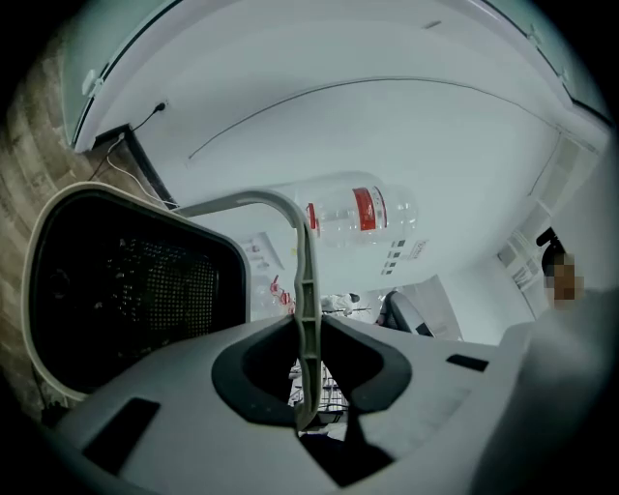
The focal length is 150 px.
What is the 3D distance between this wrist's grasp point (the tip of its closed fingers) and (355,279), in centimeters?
128.4

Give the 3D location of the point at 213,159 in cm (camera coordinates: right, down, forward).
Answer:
(-41.7, -37.1, 50.0)

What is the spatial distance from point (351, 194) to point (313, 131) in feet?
0.899

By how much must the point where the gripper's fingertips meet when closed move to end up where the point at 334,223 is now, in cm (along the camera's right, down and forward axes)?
(7.9, -13.6, 43.0)

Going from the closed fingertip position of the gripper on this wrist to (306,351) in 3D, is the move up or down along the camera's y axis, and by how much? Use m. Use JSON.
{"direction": "down", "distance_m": 0.027}

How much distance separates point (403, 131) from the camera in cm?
42.2

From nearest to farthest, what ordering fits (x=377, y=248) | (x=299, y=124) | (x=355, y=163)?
(x=299, y=124), (x=355, y=163), (x=377, y=248)

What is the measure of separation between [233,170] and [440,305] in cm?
217.9

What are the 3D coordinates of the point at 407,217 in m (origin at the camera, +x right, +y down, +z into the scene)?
(0.366, -0.109, 0.489)

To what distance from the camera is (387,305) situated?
7.69 inches

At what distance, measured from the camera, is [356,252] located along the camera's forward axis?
0.989m

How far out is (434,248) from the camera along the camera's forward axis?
0.968m

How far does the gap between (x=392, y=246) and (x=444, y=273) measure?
105.9 cm

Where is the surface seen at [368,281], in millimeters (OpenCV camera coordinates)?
(561, 352, 1336)

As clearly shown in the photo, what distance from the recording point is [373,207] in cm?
47.5

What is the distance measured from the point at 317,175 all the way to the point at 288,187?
13.6cm

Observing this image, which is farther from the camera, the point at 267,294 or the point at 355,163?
the point at 267,294

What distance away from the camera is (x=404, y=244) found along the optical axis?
36.38 inches

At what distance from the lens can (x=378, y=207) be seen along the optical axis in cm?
47.3

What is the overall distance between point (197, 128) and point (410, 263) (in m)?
1.609

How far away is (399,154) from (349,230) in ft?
1.320

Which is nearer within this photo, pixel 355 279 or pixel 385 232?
pixel 385 232

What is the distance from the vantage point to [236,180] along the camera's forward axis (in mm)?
589

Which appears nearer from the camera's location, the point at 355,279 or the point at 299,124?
the point at 299,124

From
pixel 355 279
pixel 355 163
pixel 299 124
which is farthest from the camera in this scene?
pixel 355 279

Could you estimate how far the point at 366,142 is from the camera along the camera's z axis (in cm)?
47.6

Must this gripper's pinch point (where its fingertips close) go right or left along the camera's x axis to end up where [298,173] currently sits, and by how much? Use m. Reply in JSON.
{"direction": "left", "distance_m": 0.062}
